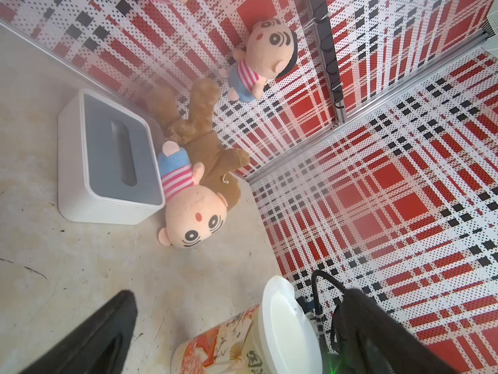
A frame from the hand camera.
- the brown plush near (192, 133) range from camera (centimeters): 45
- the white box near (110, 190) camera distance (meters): 0.29
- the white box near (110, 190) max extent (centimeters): 19
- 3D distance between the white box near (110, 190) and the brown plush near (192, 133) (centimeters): 20
